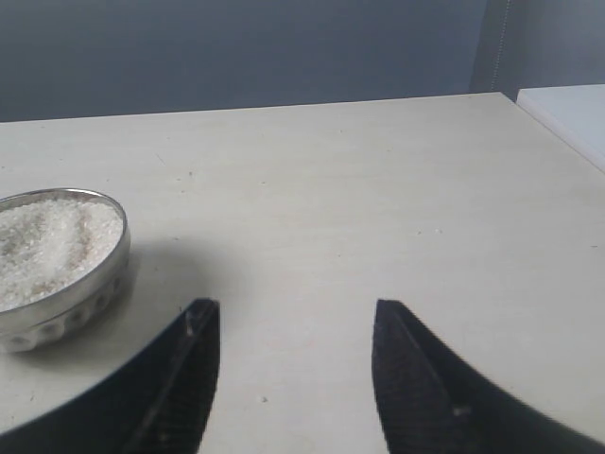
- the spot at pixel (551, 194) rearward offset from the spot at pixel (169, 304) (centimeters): 11.2
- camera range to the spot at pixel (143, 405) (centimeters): 7.0
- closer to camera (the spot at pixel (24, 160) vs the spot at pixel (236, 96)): spot at pixel (24, 160)
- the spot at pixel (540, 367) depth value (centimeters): 30.7
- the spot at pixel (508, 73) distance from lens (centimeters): 100.5
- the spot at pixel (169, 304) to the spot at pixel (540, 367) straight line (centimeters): 26.5
